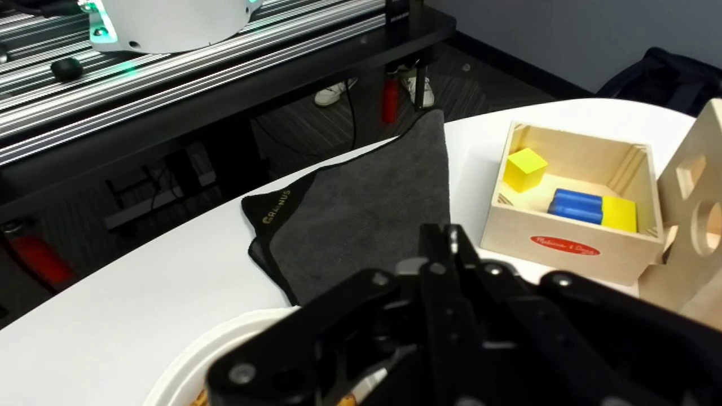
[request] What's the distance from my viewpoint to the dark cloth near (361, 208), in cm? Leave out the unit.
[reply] 42.2
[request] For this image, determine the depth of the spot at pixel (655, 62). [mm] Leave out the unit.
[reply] 1370
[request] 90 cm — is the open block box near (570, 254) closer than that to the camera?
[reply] yes
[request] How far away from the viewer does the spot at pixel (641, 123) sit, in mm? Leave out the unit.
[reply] 520
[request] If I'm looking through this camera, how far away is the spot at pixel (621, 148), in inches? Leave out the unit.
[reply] 16.0
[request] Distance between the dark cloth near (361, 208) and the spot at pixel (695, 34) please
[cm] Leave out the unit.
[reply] 145.6
